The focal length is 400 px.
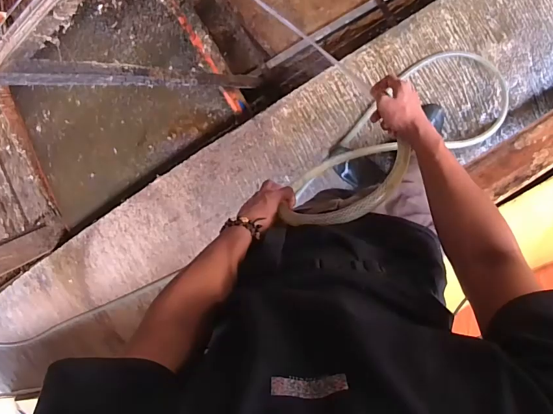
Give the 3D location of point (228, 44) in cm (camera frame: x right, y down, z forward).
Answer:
(-22.4, -73.6, 171.4)

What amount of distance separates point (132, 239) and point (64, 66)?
116.7cm

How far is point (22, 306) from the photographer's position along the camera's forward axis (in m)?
1.973

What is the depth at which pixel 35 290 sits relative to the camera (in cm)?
190.8

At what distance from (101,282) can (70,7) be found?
1436 millimetres

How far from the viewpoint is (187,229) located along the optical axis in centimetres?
156.5

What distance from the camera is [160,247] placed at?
162.0 cm

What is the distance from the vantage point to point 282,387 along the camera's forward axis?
0.796 ft

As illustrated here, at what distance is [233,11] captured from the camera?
1537 mm

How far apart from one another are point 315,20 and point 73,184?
1420mm

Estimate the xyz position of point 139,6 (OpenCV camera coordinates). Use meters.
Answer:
(-0.604, -0.834, 1.482)

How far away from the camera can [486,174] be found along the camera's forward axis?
99.7 cm

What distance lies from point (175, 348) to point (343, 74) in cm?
109.5

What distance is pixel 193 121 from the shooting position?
156.4 cm

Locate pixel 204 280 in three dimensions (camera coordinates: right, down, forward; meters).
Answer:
(-0.085, 0.089, 0.469)

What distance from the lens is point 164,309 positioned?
398 millimetres
